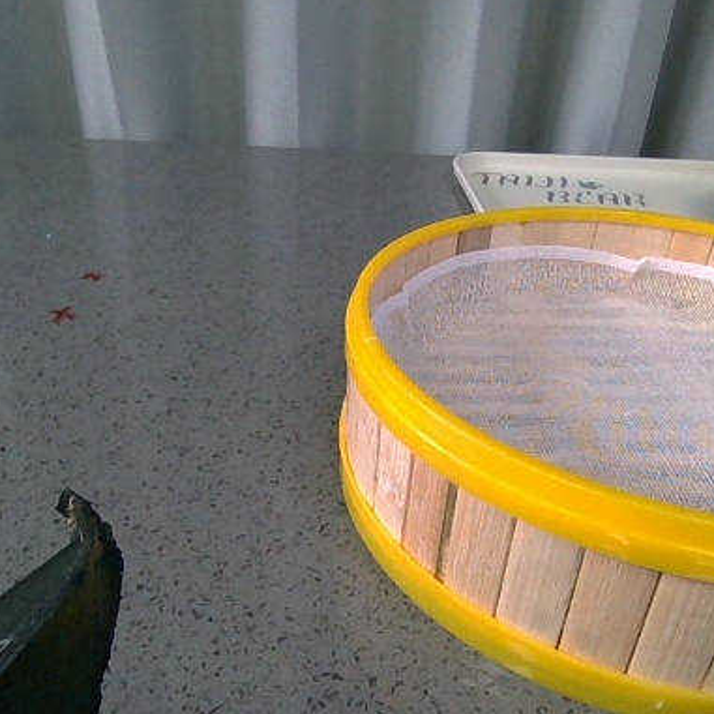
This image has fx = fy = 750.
Question for the scene: gripper goes 0.1 metres ahead in its facing direction — is the steamer basket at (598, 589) still beyond it? Reply YES or NO.
NO
Is the steamer basket on the left or right of the gripper as seen in the photo?
right
Give the up/down error between the gripper's forward axis and the steamer basket, measured in the wrist camera view. [m] Use signs: + is down.
0.063
